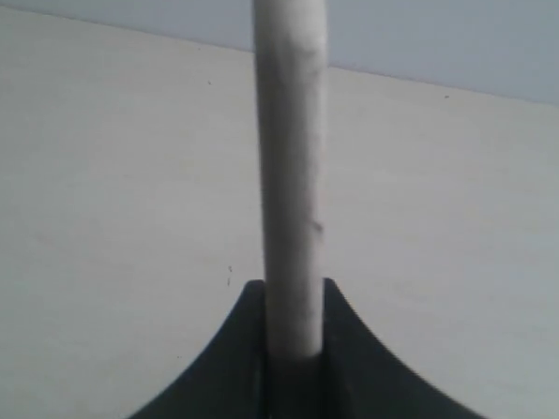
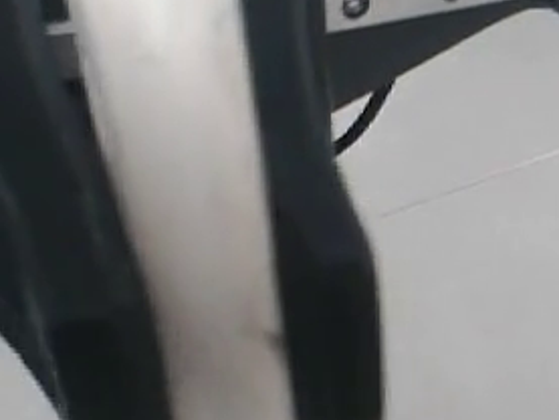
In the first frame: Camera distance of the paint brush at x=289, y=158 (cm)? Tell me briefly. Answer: The paint brush at x=289, y=158 sits 7.0cm from the camera.
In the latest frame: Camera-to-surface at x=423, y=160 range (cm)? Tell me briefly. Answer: The camera depth at the surface at x=423, y=160 is 81.5cm.
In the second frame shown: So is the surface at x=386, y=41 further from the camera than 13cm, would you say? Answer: yes
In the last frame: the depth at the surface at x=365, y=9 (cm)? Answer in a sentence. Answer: The camera sees the surface at x=365, y=9 at a depth of 15.7cm.
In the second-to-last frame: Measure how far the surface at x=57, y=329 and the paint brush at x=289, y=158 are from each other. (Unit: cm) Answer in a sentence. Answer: The real-world distance between the surface at x=57, y=329 and the paint brush at x=289, y=158 is approximately 20.9cm.
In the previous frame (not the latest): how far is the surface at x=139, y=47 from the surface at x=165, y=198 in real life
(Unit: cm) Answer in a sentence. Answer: The real-world distance between the surface at x=165, y=198 and the surface at x=139, y=47 is approximately 21.0cm.
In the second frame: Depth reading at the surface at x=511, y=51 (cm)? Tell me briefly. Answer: The camera is separated from the surface at x=511, y=51 by 96.0cm.
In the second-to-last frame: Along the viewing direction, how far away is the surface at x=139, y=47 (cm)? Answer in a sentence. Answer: The distance from the camera to the surface at x=139, y=47 is 44.4cm.
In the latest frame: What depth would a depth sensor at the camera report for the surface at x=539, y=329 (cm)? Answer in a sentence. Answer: The surface at x=539, y=329 has a depth from the camera of 55.0cm.
